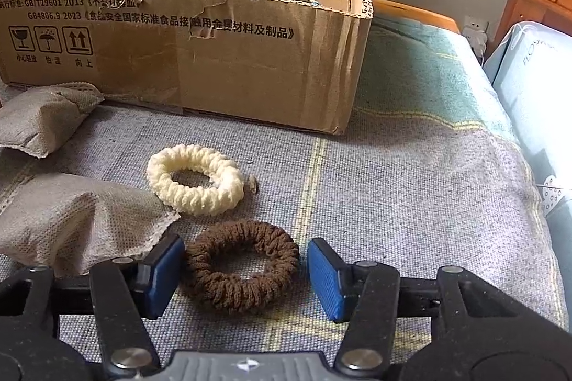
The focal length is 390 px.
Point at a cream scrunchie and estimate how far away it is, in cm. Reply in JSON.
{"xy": [221, 198], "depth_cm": 17.3}
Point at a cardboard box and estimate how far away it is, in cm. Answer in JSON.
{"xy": [64, 19], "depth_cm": 20.4}
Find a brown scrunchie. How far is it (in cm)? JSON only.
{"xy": [230, 293], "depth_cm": 13.5}
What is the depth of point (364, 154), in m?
0.215
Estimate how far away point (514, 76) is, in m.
0.809
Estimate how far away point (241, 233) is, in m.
0.159
